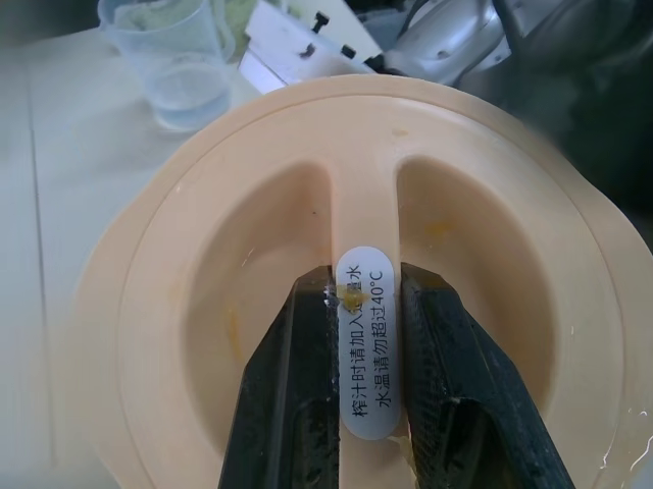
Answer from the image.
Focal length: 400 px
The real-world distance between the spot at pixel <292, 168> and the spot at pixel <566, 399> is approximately 3 in.
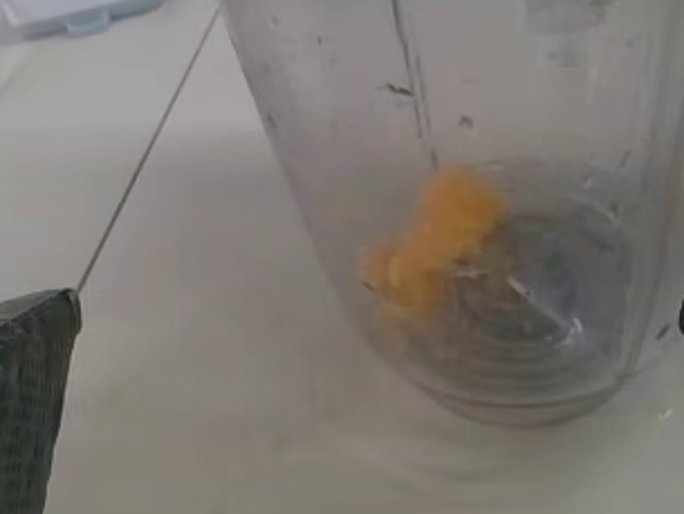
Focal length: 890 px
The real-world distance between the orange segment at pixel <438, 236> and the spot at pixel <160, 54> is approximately 11 in.
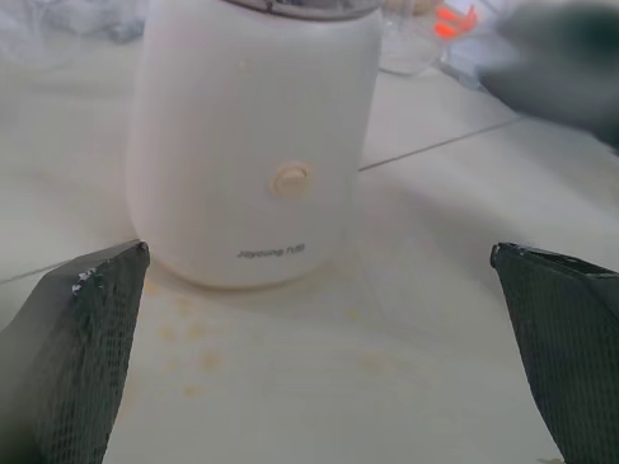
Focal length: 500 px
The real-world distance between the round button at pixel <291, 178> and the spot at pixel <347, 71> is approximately 2 in.
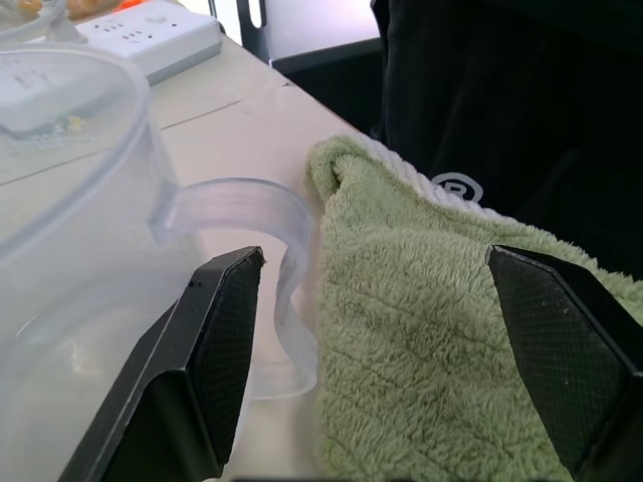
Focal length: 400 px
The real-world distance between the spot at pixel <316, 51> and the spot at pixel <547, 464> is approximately 34 in.
